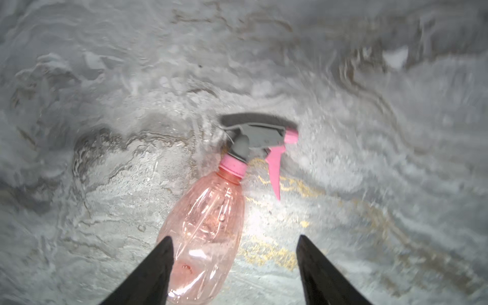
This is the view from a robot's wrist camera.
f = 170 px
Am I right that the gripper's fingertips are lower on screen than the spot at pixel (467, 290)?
No.

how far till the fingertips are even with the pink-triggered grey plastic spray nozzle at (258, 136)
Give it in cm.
The pink-triggered grey plastic spray nozzle at (258, 136) is 12.0 cm ahead.

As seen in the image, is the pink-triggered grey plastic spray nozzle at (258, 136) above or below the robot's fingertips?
The pink-triggered grey plastic spray nozzle at (258, 136) appears above the robot's fingertips in the image.

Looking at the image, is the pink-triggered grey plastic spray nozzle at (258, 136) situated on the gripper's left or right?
The answer is right.

